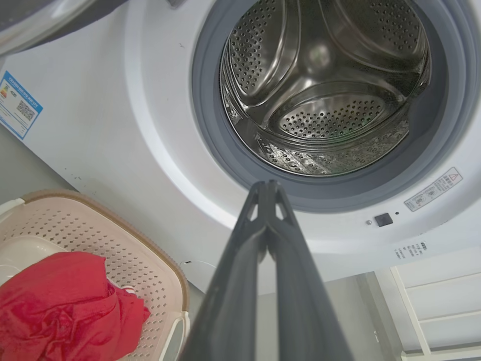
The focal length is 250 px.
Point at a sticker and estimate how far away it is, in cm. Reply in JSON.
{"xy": [448, 181], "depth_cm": 33.4}
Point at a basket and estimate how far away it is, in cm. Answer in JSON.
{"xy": [49, 222], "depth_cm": 37.7}
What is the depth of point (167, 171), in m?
0.393
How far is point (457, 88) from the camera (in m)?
0.266
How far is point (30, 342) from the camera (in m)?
0.287
